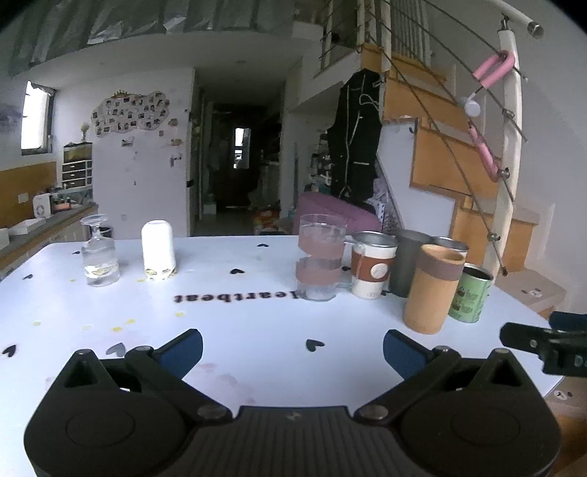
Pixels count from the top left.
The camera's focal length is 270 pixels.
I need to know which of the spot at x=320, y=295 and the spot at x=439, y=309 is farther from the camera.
The spot at x=320, y=295

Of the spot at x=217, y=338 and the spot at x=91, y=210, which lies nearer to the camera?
The spot at x=217, y=338

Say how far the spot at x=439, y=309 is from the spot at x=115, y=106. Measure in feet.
About 10.4 feet

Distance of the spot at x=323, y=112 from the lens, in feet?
About 7.1 feet

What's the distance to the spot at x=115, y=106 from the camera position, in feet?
About 6.7 feet

